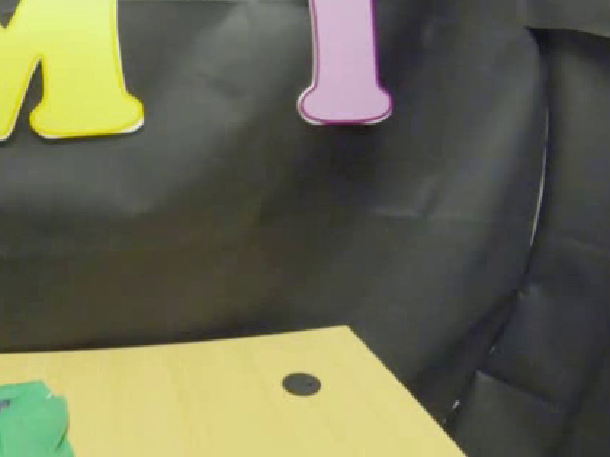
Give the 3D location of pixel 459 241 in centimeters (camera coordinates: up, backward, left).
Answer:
(-1.8, -76.6, -26.9)

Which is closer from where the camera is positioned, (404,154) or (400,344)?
(404,154)

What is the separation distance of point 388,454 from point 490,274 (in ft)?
1.57

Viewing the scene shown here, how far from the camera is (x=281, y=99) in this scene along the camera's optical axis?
608 mm

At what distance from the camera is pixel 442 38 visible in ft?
2.21

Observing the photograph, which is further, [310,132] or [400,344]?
[400,344]

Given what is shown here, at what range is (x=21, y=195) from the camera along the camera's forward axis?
510 millimetres

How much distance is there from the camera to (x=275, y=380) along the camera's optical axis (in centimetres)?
56.0

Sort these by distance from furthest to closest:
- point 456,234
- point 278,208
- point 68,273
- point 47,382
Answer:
point 456,234, point 278,208, point 68,273, point 47,382

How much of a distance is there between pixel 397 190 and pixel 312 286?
8.22 inches

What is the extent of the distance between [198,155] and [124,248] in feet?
0.57

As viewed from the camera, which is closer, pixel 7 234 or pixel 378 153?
pixel 7 234

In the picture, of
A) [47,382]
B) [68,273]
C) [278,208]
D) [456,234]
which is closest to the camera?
[47,382]

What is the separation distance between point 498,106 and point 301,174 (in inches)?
15.72

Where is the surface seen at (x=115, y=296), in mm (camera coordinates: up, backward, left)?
(-107, -596, 260)

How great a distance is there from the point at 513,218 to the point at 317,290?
0.40 metres

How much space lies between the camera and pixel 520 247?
815 mm

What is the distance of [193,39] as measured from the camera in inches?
21.80

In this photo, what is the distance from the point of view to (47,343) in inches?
22.69

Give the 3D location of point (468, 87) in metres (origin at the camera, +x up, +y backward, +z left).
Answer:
(0.257, -0.707, -0.290)

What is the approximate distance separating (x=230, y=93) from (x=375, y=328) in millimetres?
473

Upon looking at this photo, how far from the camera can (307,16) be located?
1.957ft

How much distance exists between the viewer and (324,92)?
0.62 meters
